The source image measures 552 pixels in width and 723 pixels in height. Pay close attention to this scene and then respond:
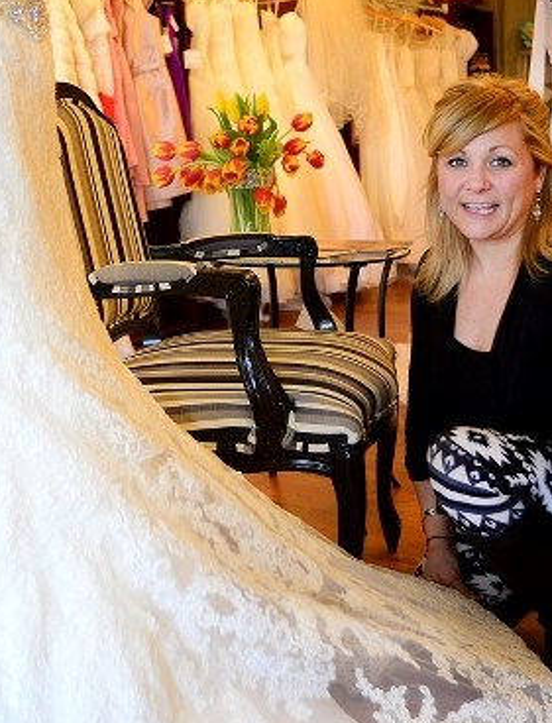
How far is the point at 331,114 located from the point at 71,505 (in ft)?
16.4

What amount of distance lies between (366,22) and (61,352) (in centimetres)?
550

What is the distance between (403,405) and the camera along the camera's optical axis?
3.74 metres

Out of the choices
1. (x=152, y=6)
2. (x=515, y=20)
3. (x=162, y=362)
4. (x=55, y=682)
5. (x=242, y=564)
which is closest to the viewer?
(x=55, y=682)

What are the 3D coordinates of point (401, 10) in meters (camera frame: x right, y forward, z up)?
(0.88, 7.40, 2.46)

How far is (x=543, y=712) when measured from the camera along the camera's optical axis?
1421 millimetres

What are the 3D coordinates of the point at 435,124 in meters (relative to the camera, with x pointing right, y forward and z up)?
(0.24, 1.62, 0.36)

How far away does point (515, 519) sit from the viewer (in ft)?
5.30

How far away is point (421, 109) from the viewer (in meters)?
6.82

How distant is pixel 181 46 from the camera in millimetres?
4984

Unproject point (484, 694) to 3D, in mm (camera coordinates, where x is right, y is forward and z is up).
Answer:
(264, 1388, -422)

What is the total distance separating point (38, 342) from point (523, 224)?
2.68 ft

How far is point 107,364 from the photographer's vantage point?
1259 millimetres

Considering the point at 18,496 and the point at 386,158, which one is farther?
the point at 386,158

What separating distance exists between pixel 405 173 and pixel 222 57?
1.78 m

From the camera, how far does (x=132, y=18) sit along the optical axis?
15.0 feet

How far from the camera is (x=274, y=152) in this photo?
3.06 m

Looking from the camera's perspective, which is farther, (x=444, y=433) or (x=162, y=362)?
(x=162, y=362)

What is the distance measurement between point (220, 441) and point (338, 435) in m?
0.21

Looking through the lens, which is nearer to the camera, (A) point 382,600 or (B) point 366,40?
(A) point 382,600

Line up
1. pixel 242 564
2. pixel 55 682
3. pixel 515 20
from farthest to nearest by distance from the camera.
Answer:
pixel 515 20 > pixel 242 564 > pixel 55 682

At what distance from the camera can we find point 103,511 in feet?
3.74

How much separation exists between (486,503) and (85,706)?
749 millimetres
